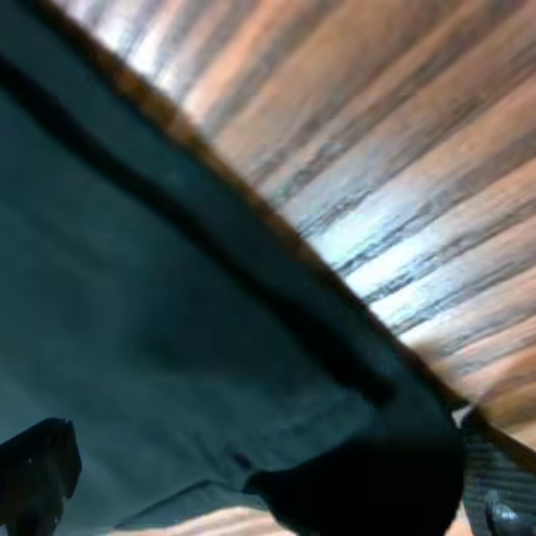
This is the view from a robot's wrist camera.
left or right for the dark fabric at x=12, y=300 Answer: Left, as far as I can tell.
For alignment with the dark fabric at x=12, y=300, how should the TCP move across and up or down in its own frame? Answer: Move the gripper 54 mm to the left and 22 mm up.
